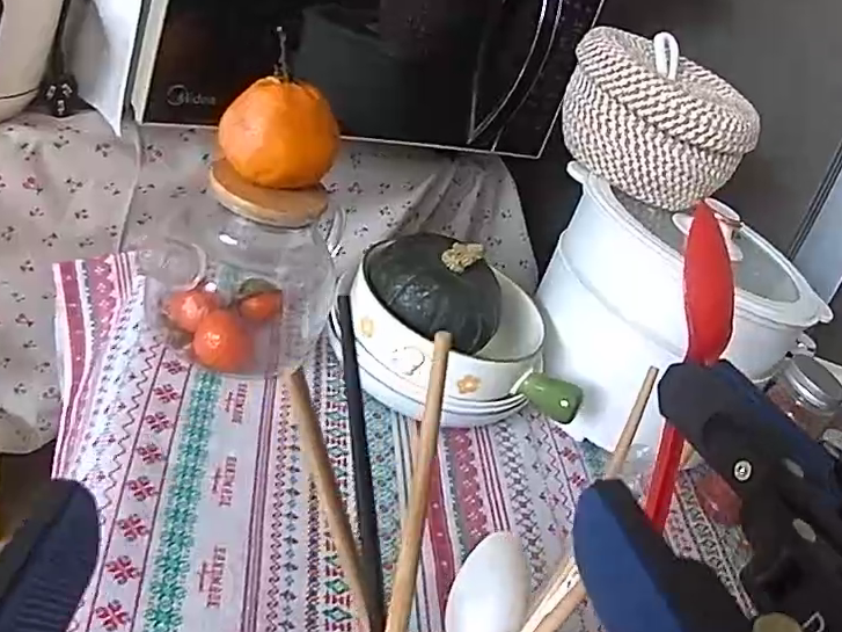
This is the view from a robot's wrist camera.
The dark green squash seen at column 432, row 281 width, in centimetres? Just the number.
9.9
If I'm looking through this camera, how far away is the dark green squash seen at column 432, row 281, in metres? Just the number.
0.481
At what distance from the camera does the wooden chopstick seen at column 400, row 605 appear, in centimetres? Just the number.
21.5
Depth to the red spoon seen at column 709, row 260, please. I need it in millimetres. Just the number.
178
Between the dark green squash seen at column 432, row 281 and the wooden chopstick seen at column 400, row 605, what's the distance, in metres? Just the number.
0.292
